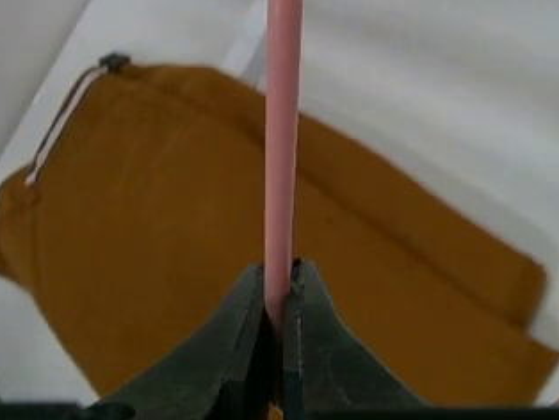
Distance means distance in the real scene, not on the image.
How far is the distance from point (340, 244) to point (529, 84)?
0.465 feet

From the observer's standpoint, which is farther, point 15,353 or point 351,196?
point 15,353

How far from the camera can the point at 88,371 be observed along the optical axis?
562 millimetres

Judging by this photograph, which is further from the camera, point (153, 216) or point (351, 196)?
point (153, 216)

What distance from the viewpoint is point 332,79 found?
49.9cm

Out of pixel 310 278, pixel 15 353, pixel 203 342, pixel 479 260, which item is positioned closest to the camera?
pixel 203 342

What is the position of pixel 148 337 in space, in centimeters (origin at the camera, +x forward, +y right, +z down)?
(52.7, -9.6, 9.4)

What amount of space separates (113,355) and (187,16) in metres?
0.320

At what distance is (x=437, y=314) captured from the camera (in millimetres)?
364

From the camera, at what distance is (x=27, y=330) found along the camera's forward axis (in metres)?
0.667

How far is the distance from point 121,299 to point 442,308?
29.3 cm

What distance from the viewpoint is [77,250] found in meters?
0.635

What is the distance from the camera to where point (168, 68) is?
2.100ft

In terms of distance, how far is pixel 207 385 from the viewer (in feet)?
0.275

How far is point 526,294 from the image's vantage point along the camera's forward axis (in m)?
0.341

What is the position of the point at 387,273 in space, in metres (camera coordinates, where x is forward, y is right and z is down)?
(0.392, 0.060, 0.035)

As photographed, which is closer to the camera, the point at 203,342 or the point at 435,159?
the point at 203,342

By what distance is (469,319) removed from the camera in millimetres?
352

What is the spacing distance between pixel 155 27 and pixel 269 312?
629 mm

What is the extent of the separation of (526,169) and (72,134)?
0.489m

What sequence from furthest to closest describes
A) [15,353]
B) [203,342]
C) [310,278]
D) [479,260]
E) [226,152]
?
[15,353]
[226,152]
[479,260]
[310,278]
[203,342]

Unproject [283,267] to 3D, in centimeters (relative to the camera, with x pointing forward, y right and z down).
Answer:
(13.1, 0.1, 1.1)

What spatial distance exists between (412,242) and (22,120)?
612mm
